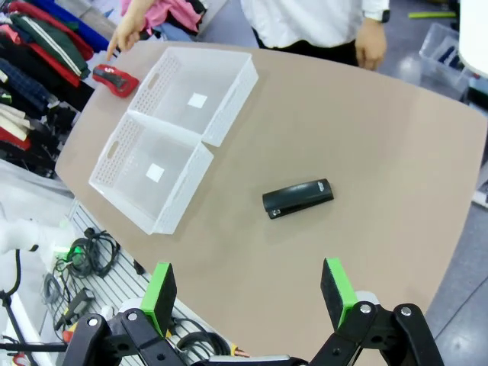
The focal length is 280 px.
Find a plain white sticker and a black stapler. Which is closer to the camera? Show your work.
Plain white sticker: pixel (155, 171), depth ≈ 65.1 cm
Black stapler: pixel (288, 200), depth ≈ 45.1 cm
Compare the depths: 45.1 < 65.1
Closer to the camera: black stapler
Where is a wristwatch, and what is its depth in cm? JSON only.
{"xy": [382, 15], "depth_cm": 48.0}
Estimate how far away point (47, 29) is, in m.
1.243
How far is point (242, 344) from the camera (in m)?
0.446
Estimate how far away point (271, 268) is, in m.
0.471
